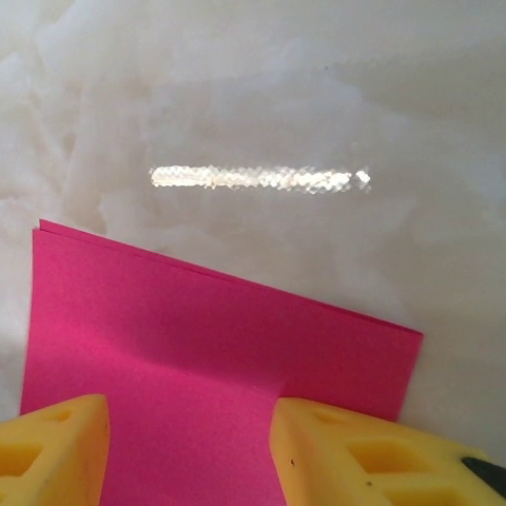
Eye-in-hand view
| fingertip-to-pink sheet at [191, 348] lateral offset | left by 0.1 cm |
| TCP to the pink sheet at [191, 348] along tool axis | 0.9 cm |
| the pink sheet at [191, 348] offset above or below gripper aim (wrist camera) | up by 1.1 cm |
